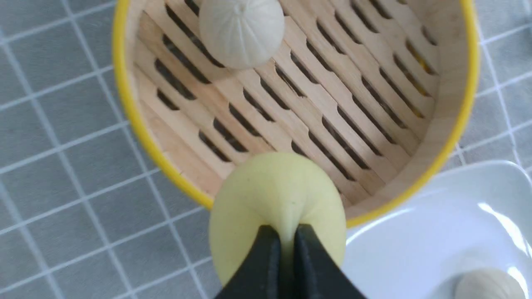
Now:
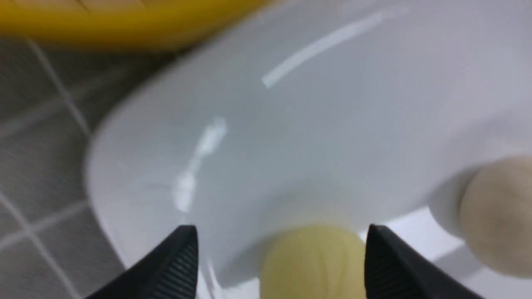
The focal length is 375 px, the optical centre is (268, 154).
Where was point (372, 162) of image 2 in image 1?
[407, 285]
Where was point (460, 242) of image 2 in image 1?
out of view
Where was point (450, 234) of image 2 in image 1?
out of view
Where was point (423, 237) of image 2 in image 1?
out of view
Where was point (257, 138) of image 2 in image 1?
[344, 272]
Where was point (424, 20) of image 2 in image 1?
[430, 205]
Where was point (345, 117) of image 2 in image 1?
[391, 259]
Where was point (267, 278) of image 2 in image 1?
out of view
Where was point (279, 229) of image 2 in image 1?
out of view
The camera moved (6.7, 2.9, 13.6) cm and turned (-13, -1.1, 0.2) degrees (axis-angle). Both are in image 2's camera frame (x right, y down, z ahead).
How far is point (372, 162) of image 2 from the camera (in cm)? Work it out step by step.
Same point in image 1: (407, 285)
Lens distortion: small
With the camera's turn undone = (407, 285) rotated by (13, 1.1, -0.2) degrees = (408, 195)
Disparity in x = 408 − 372 = 36 px
Pixels from centre = 408 − 268 = 140 px
Depth = (focal length × move right − pixels from centre × move ahead) / disparity = (375 × 6.7 − 140 × 13.6) / 36 = (2512.5 − 1904) / 36 = 608.5 / 36 = 16.9 cm
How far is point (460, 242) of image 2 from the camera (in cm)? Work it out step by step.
Same point in image 1: out of view, so can't triangulate
Depth ≈ 19.5 cm
